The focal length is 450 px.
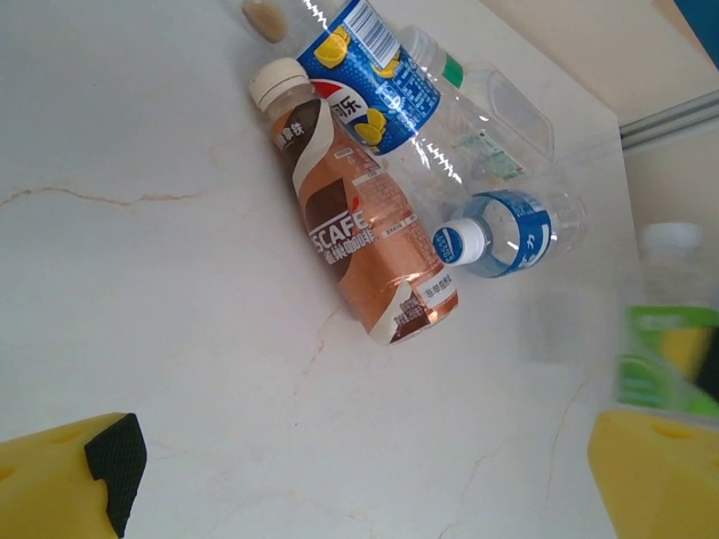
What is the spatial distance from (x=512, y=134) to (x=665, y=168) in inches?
19.83

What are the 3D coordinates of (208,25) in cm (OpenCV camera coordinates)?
(-8.5, -13.7, 25.0)

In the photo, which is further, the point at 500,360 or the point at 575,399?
the point at 575,399

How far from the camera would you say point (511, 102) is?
34.4 cm

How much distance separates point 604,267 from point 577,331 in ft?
0.403

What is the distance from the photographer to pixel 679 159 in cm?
68.0

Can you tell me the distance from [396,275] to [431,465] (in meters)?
0.149

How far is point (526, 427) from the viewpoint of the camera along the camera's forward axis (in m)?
0.381

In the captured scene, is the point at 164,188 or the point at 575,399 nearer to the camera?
the point at 164,188

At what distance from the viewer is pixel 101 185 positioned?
0.656ft

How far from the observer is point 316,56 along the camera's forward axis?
0.811ft

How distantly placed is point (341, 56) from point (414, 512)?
27.8cm

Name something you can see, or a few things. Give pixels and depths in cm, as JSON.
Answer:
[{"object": "red-brown coffee bottle", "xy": [368, 239], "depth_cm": 23.2}, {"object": "blue-labelled bottle", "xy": [374, 74], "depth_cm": 25.2}]

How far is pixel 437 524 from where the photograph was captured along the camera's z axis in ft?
0.970

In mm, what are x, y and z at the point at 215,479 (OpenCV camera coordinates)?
(-68, 99, 210)

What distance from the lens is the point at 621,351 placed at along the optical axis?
535mm

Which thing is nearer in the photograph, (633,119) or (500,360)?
(500,360)

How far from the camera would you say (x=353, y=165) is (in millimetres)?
237
